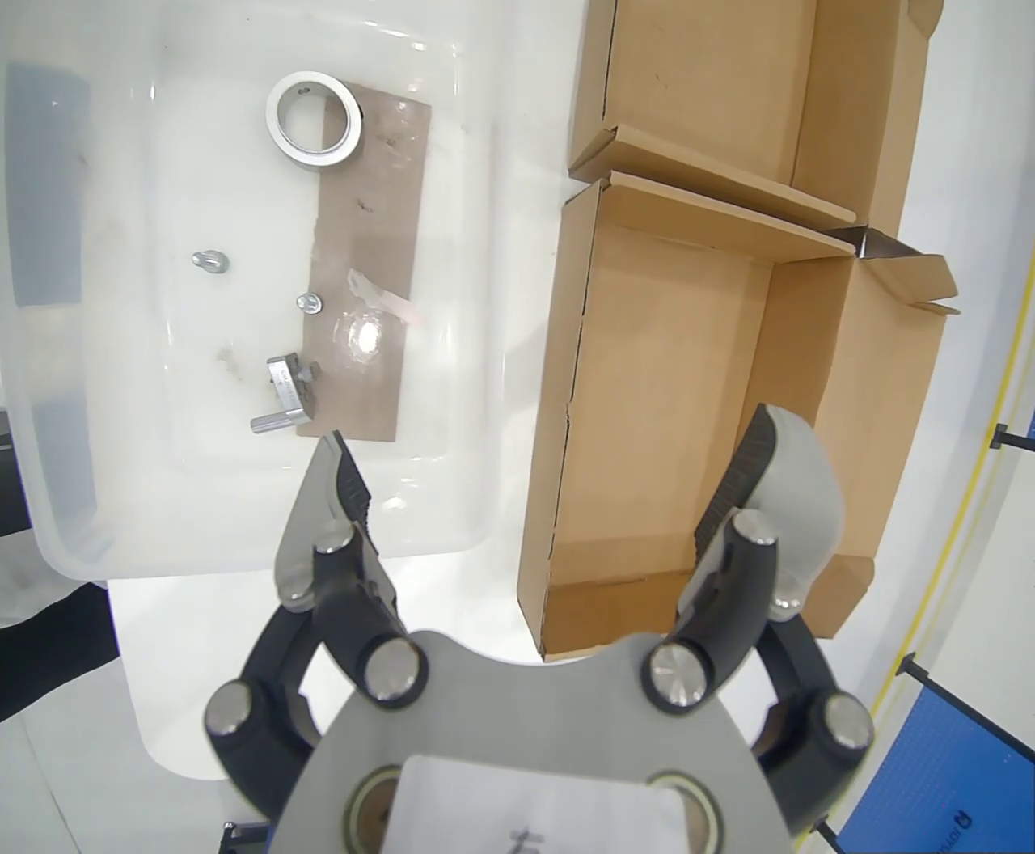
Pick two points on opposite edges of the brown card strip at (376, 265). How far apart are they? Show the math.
True size ≈ 6.0 cm
Opposite edges: (312, 258), (411, 269)
Apparent size = √((411 - 312)² + (269 - 258)²) = 100 px
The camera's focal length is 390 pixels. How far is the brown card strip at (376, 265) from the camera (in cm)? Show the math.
Distance = focal length · true size / apparent size = 390 · 6.0 / 100 = 23.4 cm
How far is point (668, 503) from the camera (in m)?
0.358
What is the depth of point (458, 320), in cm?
26.6
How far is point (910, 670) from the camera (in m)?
2.178
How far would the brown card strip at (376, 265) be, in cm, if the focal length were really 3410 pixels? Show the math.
Distance = focal length · true size / apparent size = 3410 · 6.0 / 100 = 204.6 cm
